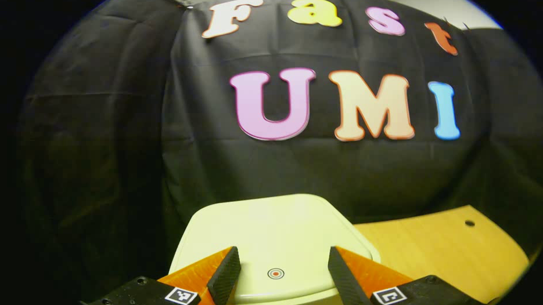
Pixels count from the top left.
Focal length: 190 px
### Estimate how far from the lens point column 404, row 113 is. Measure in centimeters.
57.7 centimeters.

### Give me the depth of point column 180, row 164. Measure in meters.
0.798 meters.

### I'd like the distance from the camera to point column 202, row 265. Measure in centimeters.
9.8 centimeters.

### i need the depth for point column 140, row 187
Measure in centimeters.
61.4 centimeters.

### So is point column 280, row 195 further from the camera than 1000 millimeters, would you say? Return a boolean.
False

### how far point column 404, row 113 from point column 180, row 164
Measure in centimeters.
101.0 centimeters.

